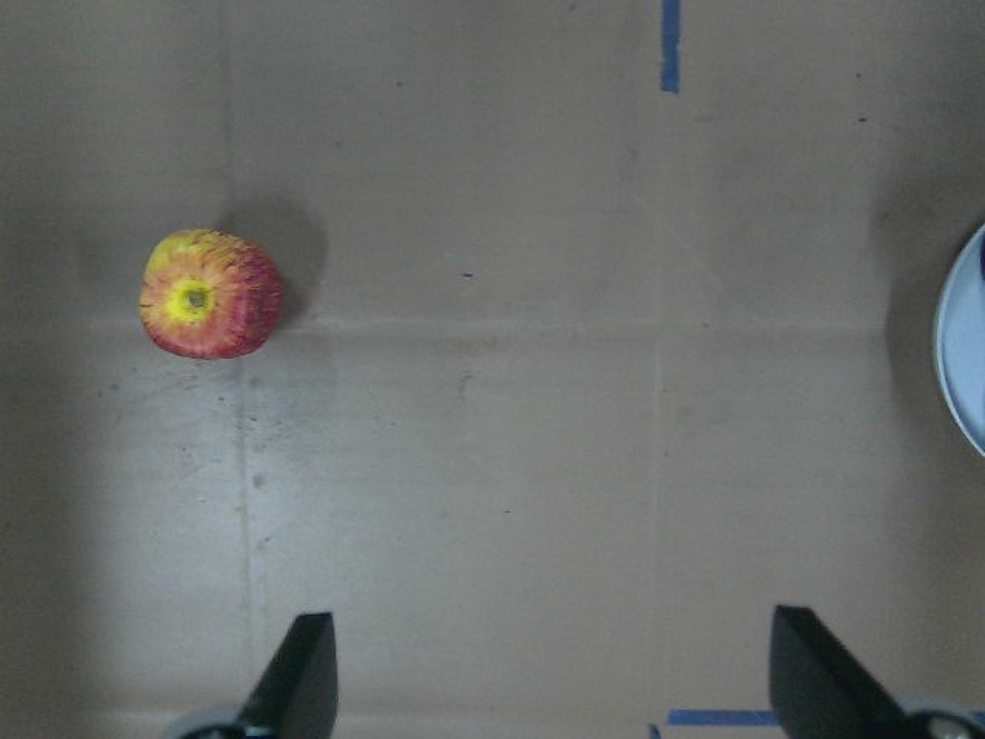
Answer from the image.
The in-plane displacement between the gripper axis and the pale red-and-yellow apple amounts to 6.0 inches to the left and 3.1 inches up.
Ignoring sideways offset, the pale red-and-yellow apple is ahead of the fingertips along the gripper's pointing direction by 7.7 inches.
